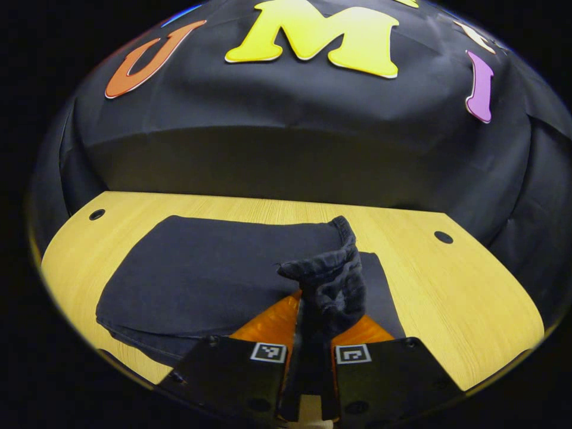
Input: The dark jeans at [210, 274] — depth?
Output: 207 millimeters
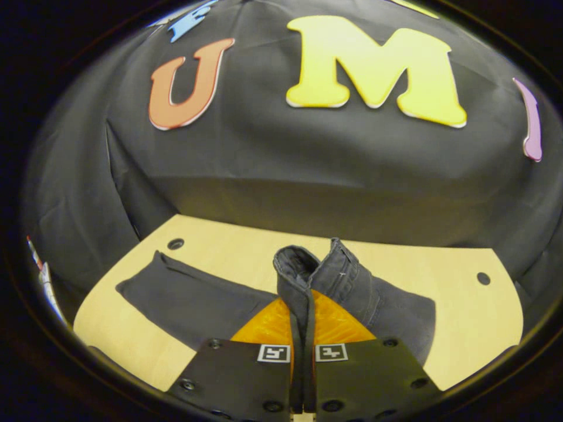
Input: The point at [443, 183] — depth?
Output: 260 millimeters
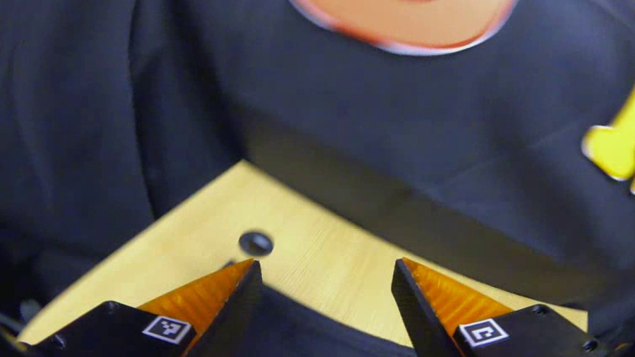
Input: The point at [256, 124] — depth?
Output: 413 millimeters
